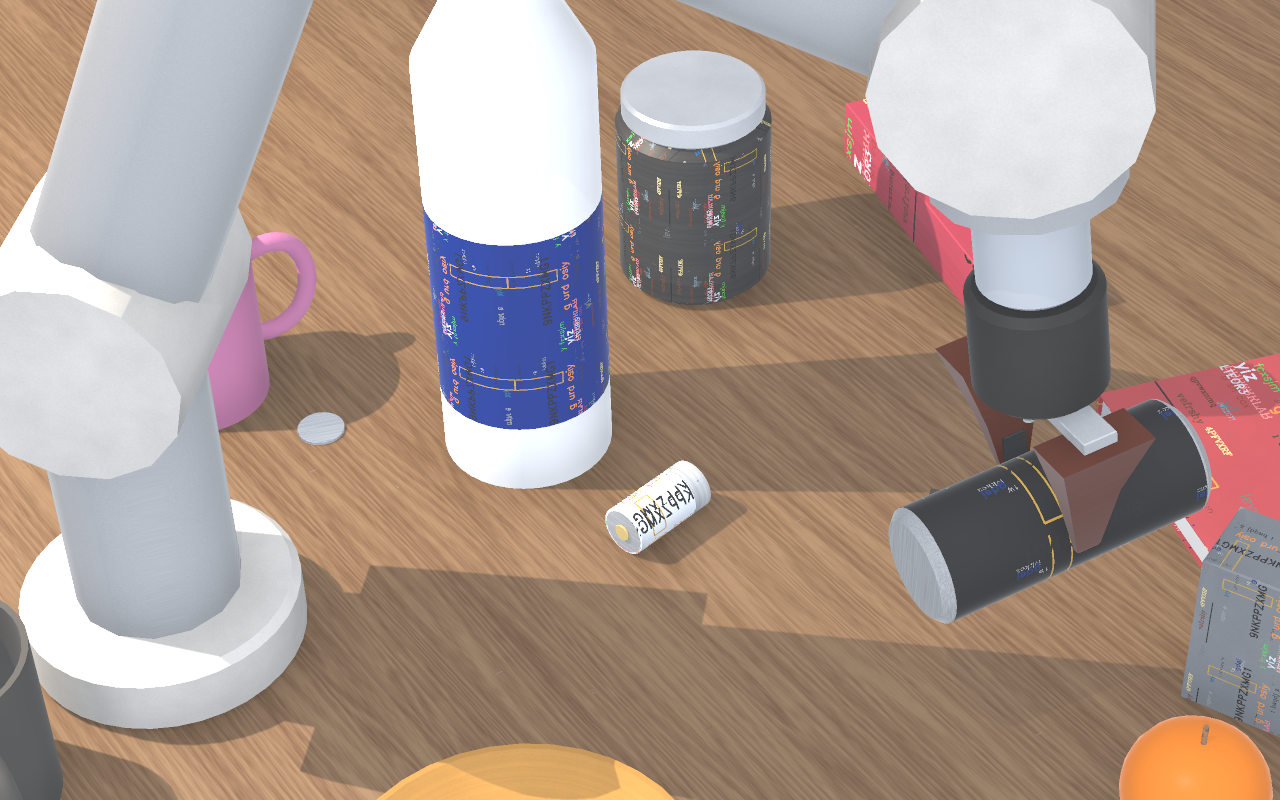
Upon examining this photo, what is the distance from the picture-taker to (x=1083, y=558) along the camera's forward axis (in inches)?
42.52

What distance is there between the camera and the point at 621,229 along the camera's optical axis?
1414mm

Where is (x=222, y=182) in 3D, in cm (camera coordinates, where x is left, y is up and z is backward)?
(16.8, 8.7, -101.8)

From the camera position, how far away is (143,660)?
116.6 cm

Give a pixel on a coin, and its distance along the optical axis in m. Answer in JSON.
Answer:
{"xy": [321, 428], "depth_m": 1.340}

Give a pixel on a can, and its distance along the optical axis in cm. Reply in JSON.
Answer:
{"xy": [1025, 524], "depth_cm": 106.1}

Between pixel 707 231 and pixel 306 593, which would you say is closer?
pixel 306 593

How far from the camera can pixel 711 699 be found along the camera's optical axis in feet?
3.891

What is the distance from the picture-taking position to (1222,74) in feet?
5.201

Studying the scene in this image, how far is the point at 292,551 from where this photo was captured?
1.222 metres

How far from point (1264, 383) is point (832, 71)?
1.293 feet

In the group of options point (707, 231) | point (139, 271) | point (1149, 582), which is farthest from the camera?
point (707, 231)

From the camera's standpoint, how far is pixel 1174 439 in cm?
108.1

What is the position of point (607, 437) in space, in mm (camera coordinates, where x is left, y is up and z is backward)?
(17, -20, -1321)

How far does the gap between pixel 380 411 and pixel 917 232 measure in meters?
0.328

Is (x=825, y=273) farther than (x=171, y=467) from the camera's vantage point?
Yes

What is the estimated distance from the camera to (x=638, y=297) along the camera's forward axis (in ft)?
4.673

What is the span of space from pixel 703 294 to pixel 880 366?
108 mm

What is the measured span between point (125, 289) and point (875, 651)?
0.399 meters
